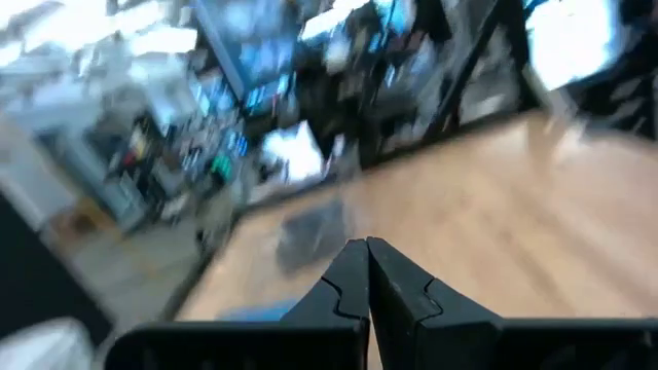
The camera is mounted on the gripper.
[request] When you look at this picture and think about how far things are from the camera, which would you say is nearer, pixel 38,32 or pixel 507,71?
[reply] Pixel 507,71
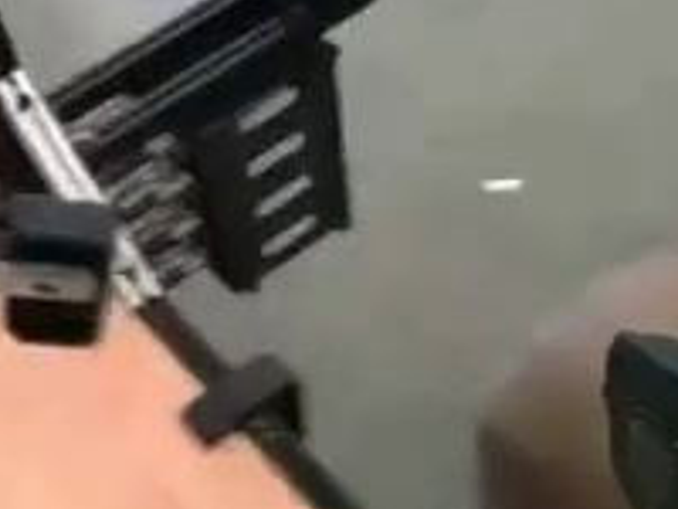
[request] When you look at this picture and think about how far things are from the camera, which would you say is nearer, pixel 408,480 or pixel 161,497?
[reply] Pixel 161,497
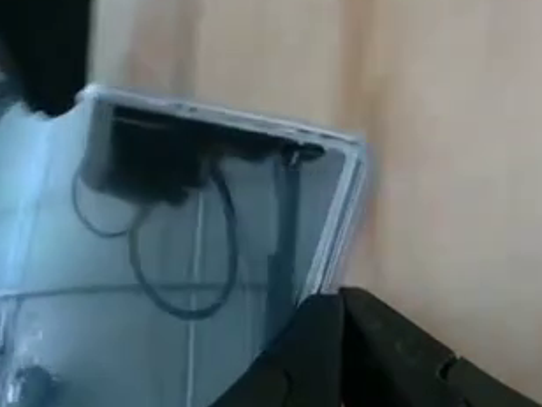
[request] When you look at this picture and think about how far things are from the camera, which would you say is nearer, pixel 196,344 or pixel 36,62?
[reply] Pixel 36,62
